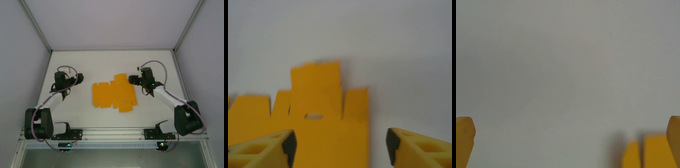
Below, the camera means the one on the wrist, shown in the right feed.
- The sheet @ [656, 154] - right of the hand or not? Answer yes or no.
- Yes.
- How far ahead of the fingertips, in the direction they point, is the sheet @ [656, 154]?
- 9.5cm.
